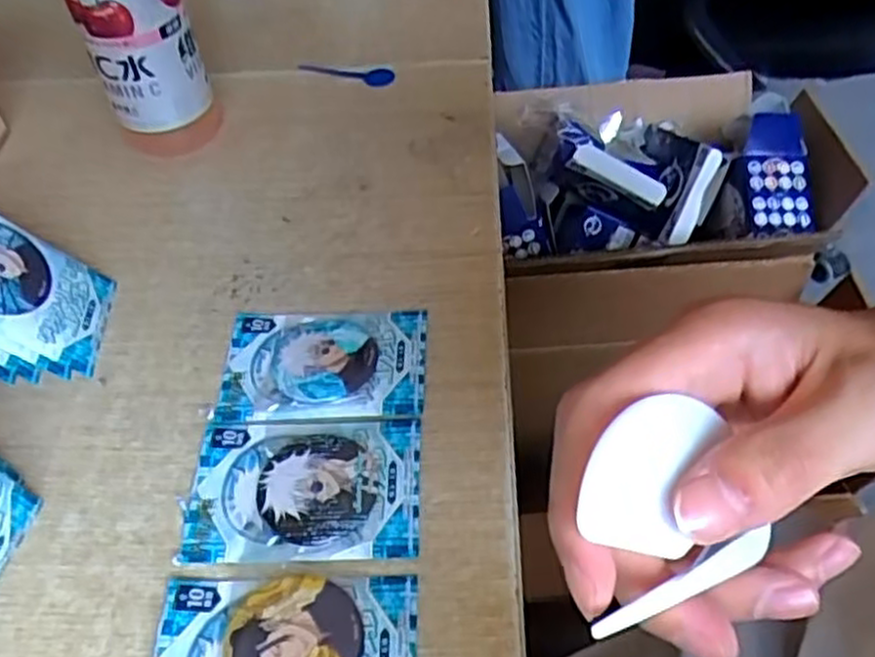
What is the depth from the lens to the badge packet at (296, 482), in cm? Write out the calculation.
Edge pixels: (181, 503), (418, 496)
Physical size across the line of sight ≈ 10.8 cm
Apparent size = √((418 − 181)² + (503 − 496)²) = 237 px
Focal length ≈ 760 px
Depth = focal length × physical size ÷ apparent size = 760 × 10.8 ÷ 237 = 34.6 cm
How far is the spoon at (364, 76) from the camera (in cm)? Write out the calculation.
Edge pixels: (299, 69), (395, 73)
Physical size across the line of sight ≈ 7.1 cm
Apparent size = √((395 − 299)² + (73 − 69)²) = 96 px
Depth = focal length × physical size ÷ apparent size = 760 × 7.1 ÷ 96 = 56.2 cm
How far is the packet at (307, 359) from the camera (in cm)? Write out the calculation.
Edge pixels: (223, 370), (426, 367)
Physical size across the line of sight ≈ 10.5 cm
Apparent size = √((426 − 223)² + (370 − 367)²) = 203 px
Depth = focal length × physical size ÷ apparent size = 760 × 10.5 ÷ 203 = 39.3 cm
